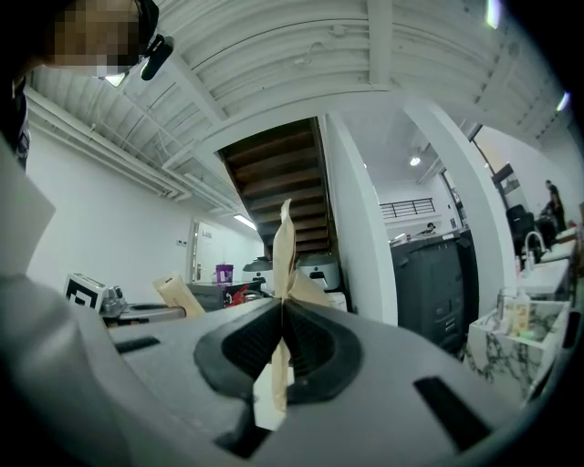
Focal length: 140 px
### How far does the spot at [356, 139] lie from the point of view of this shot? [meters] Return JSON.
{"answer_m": 3.578}

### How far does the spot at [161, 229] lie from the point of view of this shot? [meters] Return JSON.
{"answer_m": 1.828}

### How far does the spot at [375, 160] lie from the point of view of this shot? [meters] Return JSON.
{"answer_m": 4.377}

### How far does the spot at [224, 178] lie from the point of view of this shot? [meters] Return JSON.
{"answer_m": 1.932}

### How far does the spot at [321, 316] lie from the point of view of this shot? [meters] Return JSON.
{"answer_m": 0.083}

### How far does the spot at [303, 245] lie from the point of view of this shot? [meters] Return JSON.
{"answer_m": 2.606}

